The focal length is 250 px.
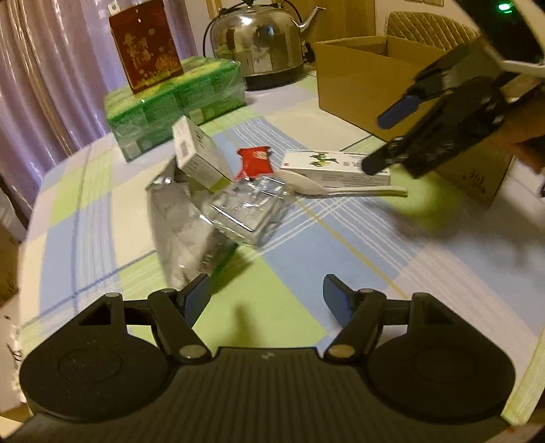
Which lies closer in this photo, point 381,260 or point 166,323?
point 166,323

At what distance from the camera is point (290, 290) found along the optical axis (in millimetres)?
197

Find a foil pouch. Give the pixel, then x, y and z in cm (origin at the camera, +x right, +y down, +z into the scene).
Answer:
[184,225], at (-7.6, 0.3, 19.0)

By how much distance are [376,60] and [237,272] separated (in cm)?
28.8

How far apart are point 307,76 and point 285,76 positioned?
8.3 cm

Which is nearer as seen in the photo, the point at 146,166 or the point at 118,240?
the point at 118,240

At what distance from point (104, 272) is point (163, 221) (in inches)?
4.43

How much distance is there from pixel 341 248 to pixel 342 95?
9.40 inches

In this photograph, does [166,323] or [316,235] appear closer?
[166,323]

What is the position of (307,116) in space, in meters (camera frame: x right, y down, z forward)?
(0.045, -0.174, 0.392)

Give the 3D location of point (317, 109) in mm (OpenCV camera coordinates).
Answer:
(67, -196, 407)

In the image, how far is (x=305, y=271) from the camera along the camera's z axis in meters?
0.207

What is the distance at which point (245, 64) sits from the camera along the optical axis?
0.434 m

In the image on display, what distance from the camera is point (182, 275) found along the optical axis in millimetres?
177

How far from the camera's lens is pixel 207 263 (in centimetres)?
17.7

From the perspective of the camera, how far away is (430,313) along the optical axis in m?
0.077

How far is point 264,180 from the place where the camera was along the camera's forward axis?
9.95 inches

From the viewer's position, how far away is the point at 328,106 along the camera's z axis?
0.367 metres
